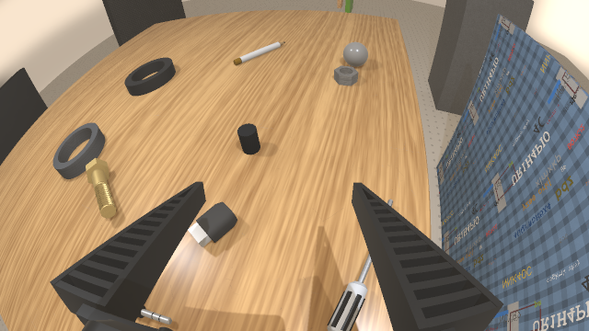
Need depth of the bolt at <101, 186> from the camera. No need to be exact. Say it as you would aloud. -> Twenty-three centimetres.
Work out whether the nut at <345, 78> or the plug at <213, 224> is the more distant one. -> The nut.
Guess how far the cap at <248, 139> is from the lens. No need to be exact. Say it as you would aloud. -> Twenty-six centimetres.
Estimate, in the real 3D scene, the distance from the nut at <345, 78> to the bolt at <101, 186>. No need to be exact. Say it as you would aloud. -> Thirty-five centimetres.
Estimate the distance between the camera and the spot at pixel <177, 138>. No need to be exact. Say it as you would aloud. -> Thirty centimetres.
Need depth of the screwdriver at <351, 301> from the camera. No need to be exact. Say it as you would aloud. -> Fifteen centimetres.
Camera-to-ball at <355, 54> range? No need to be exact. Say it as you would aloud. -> Thirty-six centimetres.
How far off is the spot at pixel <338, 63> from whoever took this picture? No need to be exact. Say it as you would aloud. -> Forty centimetres.
